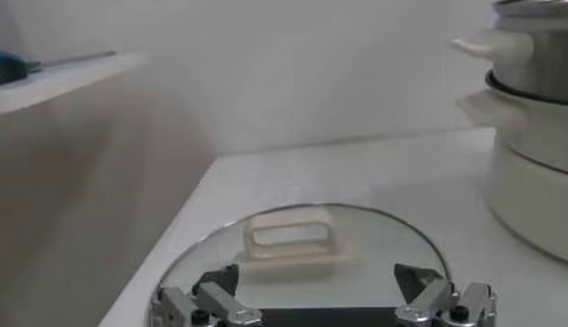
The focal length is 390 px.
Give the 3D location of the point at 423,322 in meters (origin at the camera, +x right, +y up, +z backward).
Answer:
(0.053, -0.061, -0.144)

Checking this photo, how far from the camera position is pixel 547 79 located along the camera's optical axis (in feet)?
0.987

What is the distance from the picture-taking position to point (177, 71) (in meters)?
0.703

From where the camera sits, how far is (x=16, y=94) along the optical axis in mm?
347

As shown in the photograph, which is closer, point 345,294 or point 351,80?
point 345,294

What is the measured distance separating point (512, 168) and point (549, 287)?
0.110 meters

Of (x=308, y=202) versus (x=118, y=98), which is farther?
(x=118, y=98)

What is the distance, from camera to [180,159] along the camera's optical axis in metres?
0.763

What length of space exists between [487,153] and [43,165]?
81.4 cm

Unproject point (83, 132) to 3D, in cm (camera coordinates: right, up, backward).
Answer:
(-38.2, 5.8, -75.8)

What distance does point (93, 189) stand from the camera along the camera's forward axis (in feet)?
2.629

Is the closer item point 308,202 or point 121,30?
point 308,202

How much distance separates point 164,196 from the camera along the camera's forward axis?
795mm

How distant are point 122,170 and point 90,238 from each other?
7.39 inches

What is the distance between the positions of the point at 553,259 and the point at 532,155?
0.101m

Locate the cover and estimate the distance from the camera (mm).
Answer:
(300,249), 359 mm

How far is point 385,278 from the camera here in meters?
0.357

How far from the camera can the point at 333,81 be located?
2.250 feet
